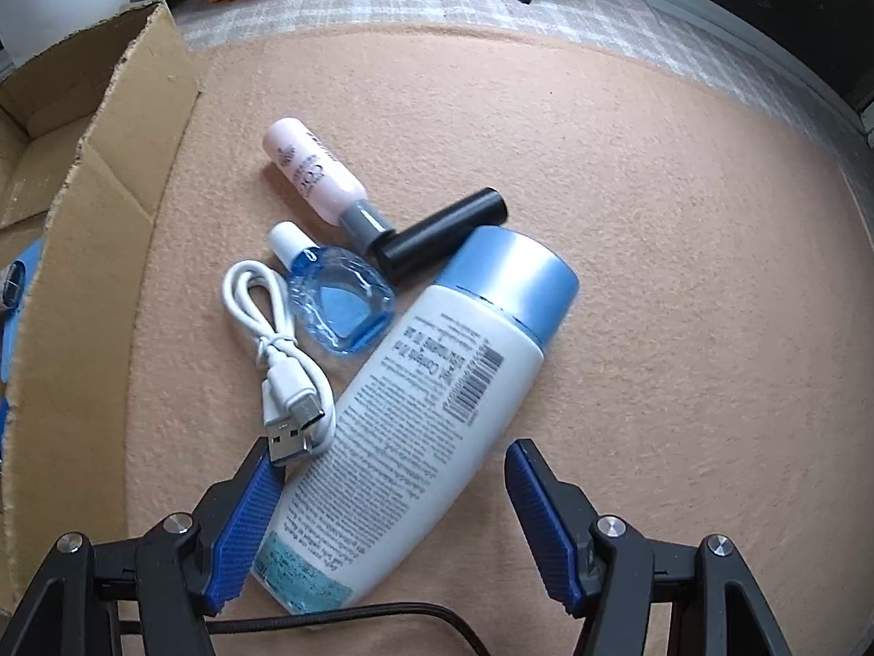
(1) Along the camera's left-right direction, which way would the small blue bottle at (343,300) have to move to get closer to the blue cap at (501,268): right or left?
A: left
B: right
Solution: B: right
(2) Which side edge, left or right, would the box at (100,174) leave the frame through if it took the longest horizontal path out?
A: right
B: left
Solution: A: right
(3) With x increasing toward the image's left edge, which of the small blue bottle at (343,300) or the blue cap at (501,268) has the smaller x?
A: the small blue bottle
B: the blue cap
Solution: B: the blue cap
